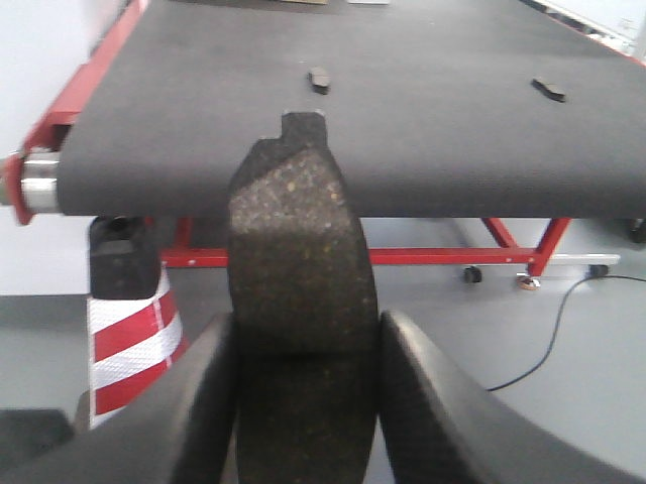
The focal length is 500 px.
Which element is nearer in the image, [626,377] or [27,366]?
[27,366]

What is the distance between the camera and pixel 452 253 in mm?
1793

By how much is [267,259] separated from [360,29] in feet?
4.376

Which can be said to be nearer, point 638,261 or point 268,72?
point 268,72

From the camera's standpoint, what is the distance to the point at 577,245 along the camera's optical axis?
82.49 inches

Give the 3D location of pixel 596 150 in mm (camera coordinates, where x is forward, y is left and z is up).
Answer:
(840, -480, 117)

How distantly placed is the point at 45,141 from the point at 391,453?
800 mm

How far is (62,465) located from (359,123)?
811 mm

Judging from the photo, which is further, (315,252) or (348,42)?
(348,42)

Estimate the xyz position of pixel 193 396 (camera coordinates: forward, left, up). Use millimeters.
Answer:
(83, 19, -29)

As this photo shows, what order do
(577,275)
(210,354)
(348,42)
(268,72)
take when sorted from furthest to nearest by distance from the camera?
(577,275) → (348,42) → (268,72) → (210,354)

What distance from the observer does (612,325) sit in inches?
67.54

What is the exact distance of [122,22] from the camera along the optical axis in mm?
1224

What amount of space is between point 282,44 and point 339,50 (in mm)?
134

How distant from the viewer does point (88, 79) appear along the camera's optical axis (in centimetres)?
90.4

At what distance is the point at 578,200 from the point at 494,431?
0.815m

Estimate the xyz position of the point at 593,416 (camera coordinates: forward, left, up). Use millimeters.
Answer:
(1412, -799, -556)

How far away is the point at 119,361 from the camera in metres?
0.901

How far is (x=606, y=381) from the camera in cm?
151.9

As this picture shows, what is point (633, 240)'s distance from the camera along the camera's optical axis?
213.0cm

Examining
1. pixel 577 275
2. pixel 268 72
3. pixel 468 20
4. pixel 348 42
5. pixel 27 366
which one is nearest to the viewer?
pixel 268 72

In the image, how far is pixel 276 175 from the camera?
11.5 centimetres

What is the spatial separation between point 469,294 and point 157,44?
1308mm
